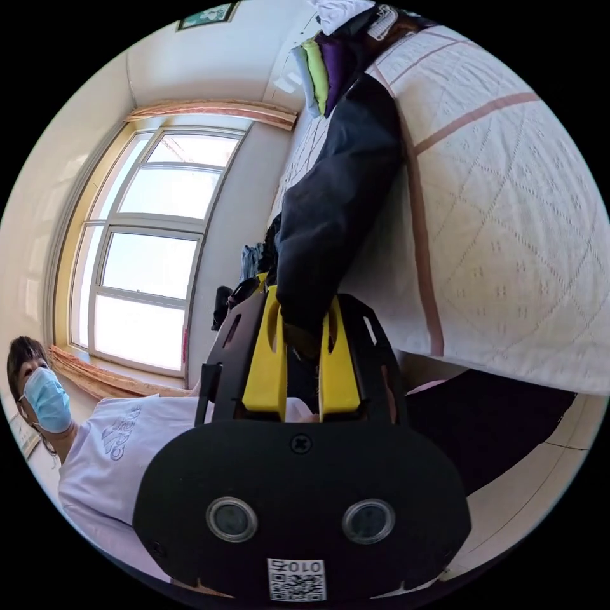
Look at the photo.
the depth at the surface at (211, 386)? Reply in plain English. Maybe 6 cm.
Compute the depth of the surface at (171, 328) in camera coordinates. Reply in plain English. Its depth is about 139 cm.
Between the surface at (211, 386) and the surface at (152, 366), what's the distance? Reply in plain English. About 200 cm apart.
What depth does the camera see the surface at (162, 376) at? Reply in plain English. The depth is 135 cm.
